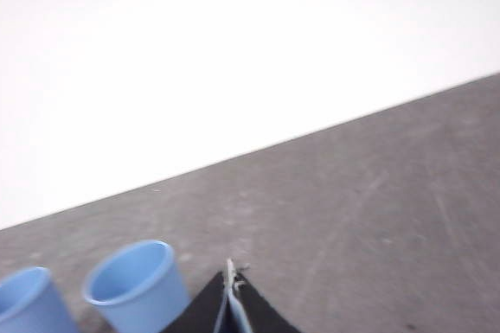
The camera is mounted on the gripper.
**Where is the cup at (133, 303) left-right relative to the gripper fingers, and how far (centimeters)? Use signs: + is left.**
+7.7

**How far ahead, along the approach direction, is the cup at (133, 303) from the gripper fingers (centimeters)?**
15.0

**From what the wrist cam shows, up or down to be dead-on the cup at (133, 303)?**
down

